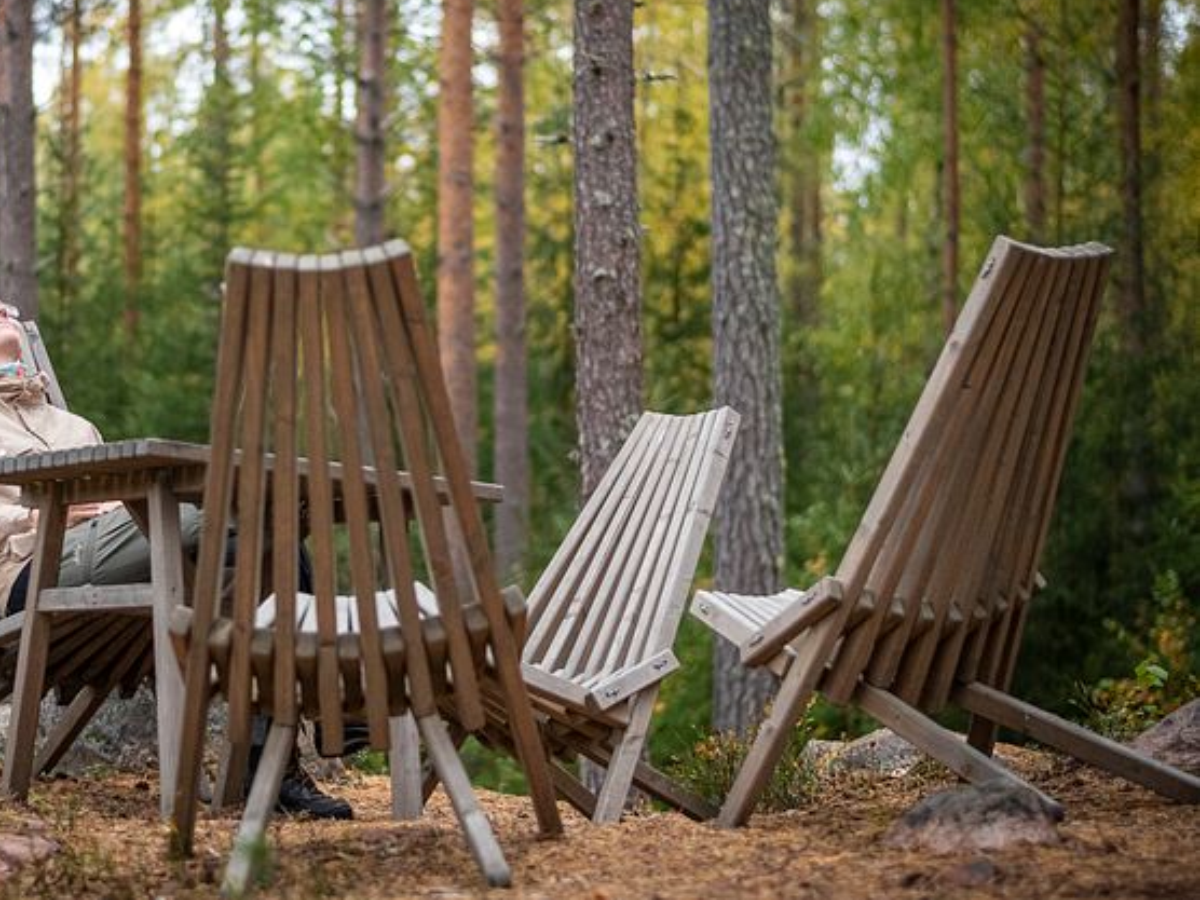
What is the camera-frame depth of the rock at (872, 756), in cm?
661.7
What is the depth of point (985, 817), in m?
3.855
